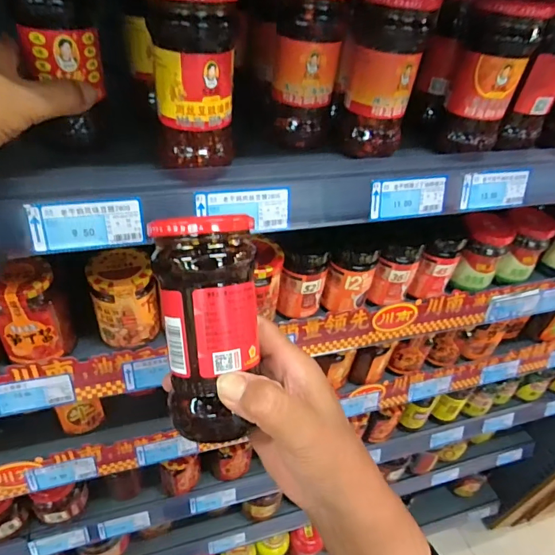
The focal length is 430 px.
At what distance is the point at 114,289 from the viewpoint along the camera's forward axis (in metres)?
0.403

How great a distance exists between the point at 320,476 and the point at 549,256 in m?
0.558

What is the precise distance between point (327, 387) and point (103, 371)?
28.3 cm

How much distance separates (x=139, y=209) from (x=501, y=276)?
1.674 ft

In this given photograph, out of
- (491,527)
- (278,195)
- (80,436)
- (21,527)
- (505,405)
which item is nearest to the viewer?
(278,195)

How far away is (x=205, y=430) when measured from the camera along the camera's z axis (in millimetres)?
266

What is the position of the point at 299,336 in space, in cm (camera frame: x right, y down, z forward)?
(2.7, 7.2, 52.3)

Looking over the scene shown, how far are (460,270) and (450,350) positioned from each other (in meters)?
0.180

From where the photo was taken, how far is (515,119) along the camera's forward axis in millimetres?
460

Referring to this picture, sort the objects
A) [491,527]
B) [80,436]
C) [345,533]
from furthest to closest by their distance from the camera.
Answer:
1. [491,527]
2. [80,436]
3. [345,533]

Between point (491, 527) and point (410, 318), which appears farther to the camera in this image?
point (491, 527)

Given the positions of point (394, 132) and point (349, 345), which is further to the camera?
point (349, 345)

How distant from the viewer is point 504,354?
29.70 inches

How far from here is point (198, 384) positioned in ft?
0.831

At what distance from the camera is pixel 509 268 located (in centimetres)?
60.5

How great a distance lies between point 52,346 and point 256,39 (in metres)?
0.379

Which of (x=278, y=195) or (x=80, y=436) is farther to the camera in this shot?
(x=80, y=436)

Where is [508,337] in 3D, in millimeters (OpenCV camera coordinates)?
(400, 104, 755)

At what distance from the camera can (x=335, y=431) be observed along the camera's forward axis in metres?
0.265

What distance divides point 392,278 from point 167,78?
0.341 m

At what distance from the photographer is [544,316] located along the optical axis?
0.778 metres

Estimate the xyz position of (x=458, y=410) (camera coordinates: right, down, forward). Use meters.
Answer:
(0.374, 0.276, 0.892)

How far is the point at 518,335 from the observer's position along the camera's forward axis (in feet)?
2.592
